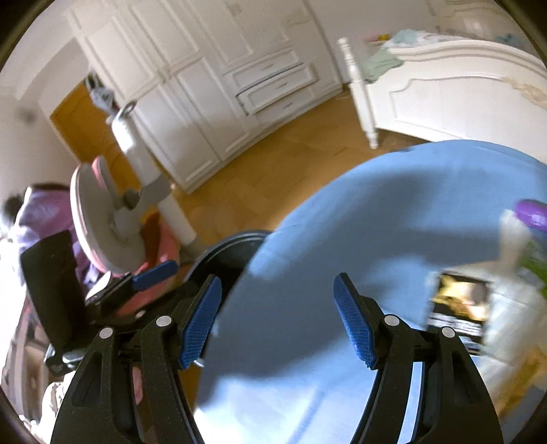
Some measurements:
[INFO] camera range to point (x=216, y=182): 70 inches.
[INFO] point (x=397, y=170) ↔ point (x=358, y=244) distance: 5 inches.
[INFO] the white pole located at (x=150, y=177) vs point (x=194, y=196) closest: The white pole located at (x=150, y=177).
